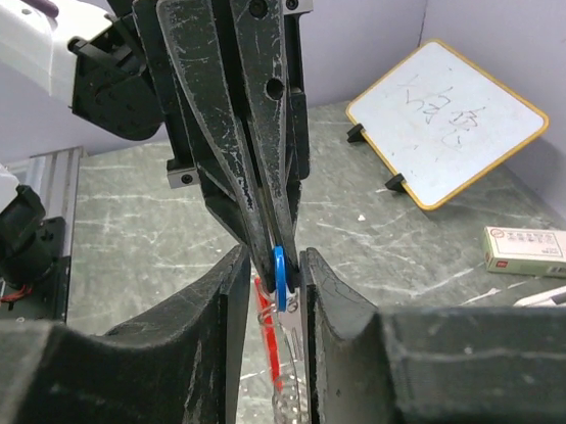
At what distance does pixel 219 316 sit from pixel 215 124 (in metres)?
0.10

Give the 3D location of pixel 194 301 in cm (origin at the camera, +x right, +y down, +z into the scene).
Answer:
(-2.0, 2.0, 9.0)

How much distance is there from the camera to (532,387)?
31 millimetres

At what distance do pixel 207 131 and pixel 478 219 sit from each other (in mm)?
553

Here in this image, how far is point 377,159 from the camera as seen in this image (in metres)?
0.71

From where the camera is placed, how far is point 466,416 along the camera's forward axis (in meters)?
0.03

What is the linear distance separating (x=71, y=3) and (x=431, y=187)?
1.652 feet

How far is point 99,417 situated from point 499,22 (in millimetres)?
774

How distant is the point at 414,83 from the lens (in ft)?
2.32

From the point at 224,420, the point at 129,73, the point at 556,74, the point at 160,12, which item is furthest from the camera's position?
the point at 556,74

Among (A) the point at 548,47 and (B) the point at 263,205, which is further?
(A) the point at 548,47

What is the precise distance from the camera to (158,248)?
0.60 meters

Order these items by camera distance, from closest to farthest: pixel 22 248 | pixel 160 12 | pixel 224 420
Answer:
1. pixel 224 420
2. pixel 160 12
3. pixel 22 248

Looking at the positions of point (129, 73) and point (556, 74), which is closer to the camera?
point (129, 73)

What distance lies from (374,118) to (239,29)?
60.2 cm

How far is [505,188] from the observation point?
2.131 ft

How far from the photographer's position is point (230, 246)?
597 mm

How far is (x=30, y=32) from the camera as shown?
0.878 feet

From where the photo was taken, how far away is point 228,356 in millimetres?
104

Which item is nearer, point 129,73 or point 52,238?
point 129,73

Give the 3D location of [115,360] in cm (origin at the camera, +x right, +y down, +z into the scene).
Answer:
(-1.8, 1.6, 4.3)

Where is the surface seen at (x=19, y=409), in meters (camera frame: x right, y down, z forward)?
(-0.019, 0.015, 0.030)

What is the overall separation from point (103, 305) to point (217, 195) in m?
0.41
